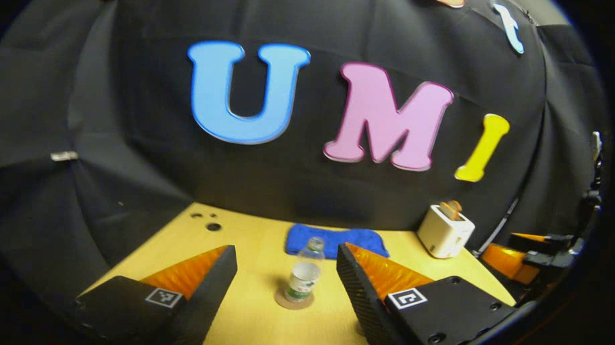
- point (161, 31) observed depth: 0.43 m.
- point (374, 111) z distance from camera: 0.57 m.
- camera depth of point (110, 200): 0.52 m.
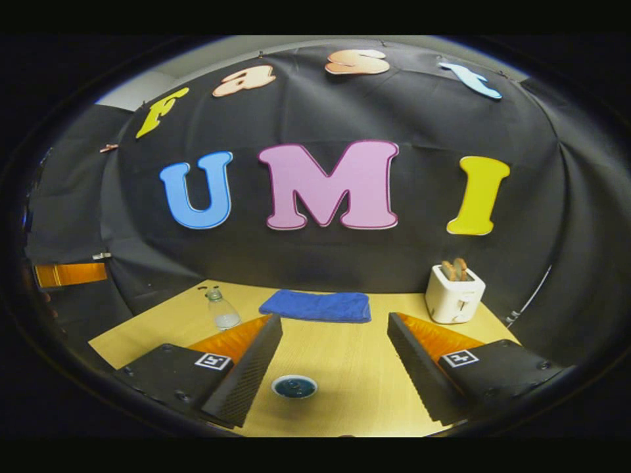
- the black cloth wall at (338, 256) observed depth: 0.67 m.
- the folded blue towel at (316, 305) z distance from camera: 0.67 m.
- camera depth of the white toaster at (453, 293): 0.44 m.
